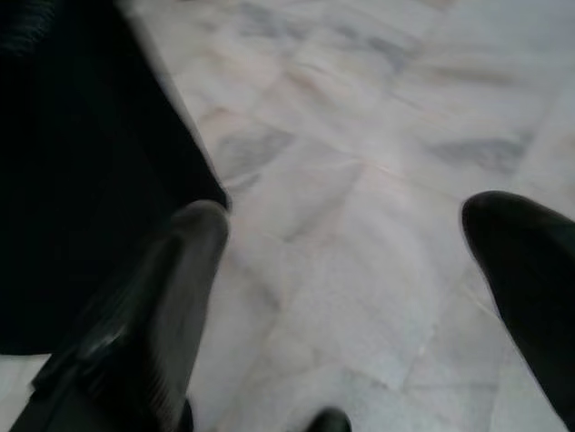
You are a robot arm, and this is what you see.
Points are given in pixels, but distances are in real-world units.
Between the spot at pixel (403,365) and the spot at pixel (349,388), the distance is 0.104 metres.
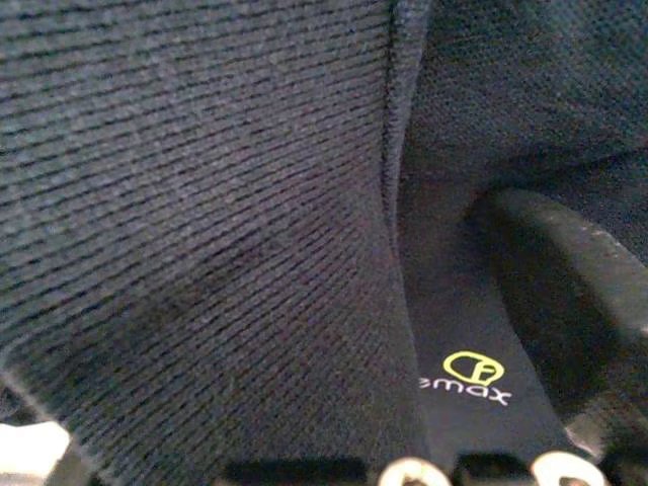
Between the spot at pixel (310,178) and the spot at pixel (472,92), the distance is 0.038 metres.
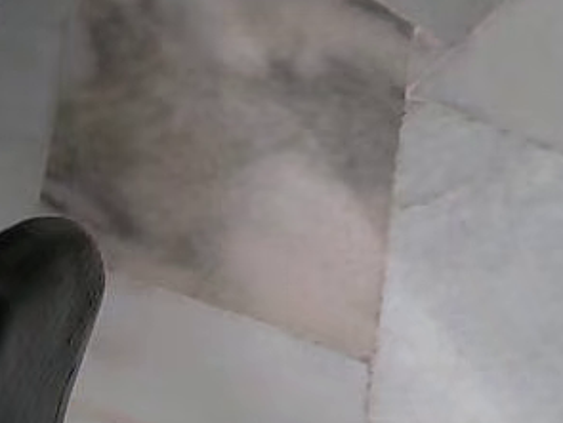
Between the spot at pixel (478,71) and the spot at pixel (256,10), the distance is 0.199 metres.
